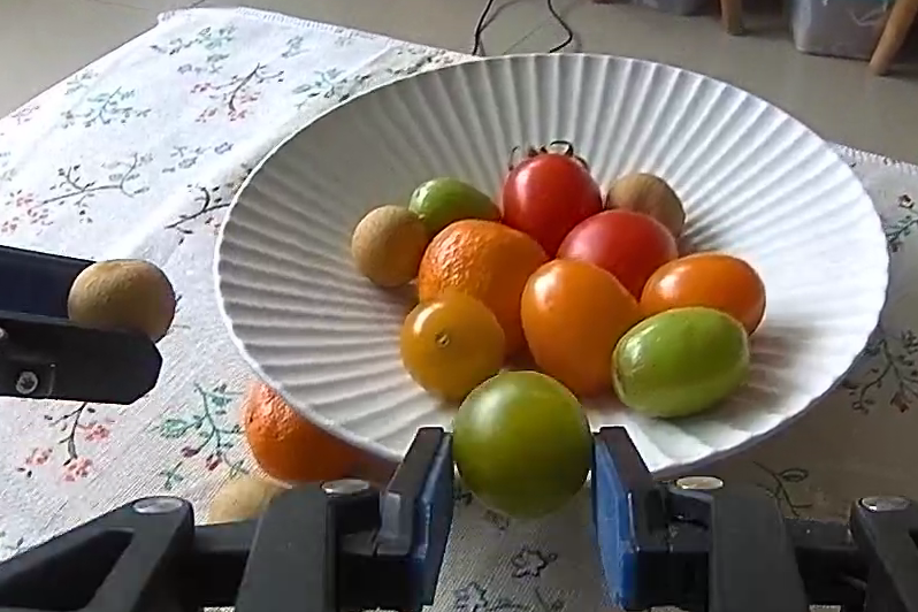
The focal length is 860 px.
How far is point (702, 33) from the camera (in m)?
1.21
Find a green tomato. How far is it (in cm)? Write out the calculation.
Position in the image: (523, 430)
Opposite edges: (522, 372), (522, 515)
Span in the image = 515 - 372 = 143 px
Real span ~ 2.4 cm
Distance = focal length * real span / span in the image = 860 * 2.4 / 143 = 14.4 cm
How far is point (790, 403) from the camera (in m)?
0.20
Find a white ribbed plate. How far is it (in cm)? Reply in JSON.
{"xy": [766, 191], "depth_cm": 29.4}
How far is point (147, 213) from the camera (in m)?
0.34
